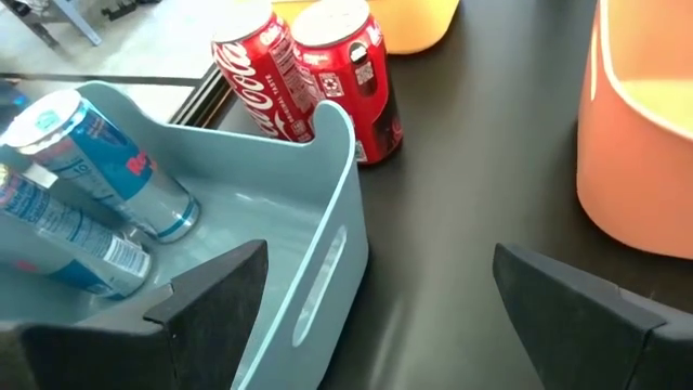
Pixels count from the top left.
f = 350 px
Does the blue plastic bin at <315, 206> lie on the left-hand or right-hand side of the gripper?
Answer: left
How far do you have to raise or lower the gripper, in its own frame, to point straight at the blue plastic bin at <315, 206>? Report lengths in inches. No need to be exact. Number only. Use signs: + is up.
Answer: -2
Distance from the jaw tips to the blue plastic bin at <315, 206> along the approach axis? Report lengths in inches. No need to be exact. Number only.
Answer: 7
